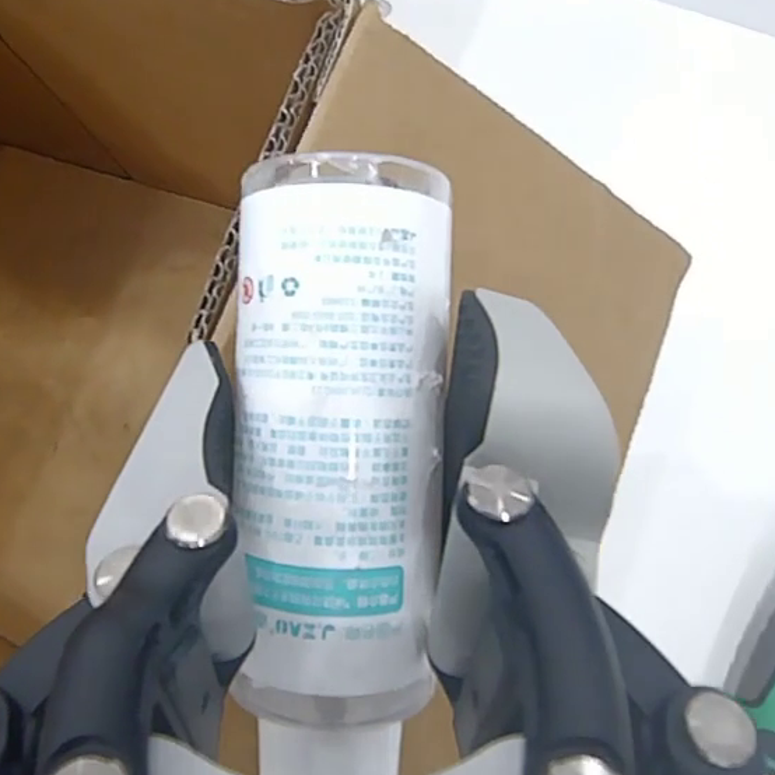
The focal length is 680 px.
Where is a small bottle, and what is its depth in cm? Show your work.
Location: (340, 294)
Opposite edges: (339, 725), (343, 153)
Size in pixels = sqrt((343 - 339)^2 + (725 - 153)^2) = 572 px
Actual size ≈ 8.8 cm
Depth = focal length * actual size / size in pixels = 680 * 8.8 / 572 = 10.5 cm
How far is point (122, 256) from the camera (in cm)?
32.3
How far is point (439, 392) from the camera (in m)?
0.107
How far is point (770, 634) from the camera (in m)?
0.237
